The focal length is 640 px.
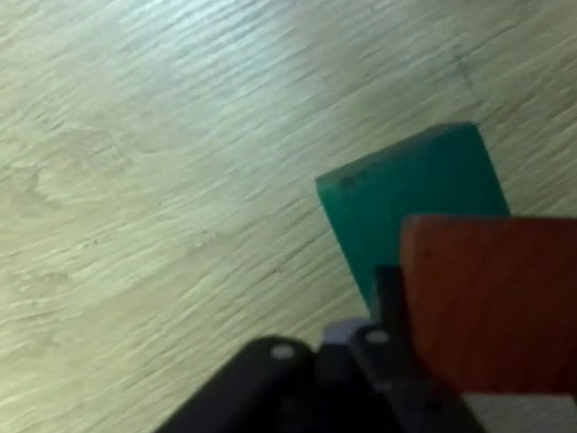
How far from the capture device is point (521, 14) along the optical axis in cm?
21.9

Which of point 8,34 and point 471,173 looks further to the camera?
point 8,34

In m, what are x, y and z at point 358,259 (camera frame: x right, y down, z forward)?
(0.020, 0.012, 0.180)

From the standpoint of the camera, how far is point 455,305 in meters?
0.13

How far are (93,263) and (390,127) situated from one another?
11.6cm

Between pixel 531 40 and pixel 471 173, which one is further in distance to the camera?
pixel 531 40

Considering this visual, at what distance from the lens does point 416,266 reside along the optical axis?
0.443 ft

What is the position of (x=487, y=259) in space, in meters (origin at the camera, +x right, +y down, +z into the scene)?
(0.043, 0.009, 0.133)

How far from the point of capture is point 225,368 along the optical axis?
4.57 inches

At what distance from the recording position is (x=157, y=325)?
0.23m

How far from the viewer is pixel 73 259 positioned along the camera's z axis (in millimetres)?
233

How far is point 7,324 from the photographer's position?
236 mm

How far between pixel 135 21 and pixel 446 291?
0.15 m

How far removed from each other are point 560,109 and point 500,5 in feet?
0.14

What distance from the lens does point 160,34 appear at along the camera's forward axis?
225mm

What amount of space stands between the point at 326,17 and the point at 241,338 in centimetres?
11.8

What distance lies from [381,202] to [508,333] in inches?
2.34

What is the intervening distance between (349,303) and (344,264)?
0.048ft

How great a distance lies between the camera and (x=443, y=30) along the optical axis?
8.69 inches

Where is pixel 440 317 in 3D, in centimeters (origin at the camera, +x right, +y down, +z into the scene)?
(3.2, 2.1, 13.2)

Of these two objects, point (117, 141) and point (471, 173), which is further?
point (117, 141)
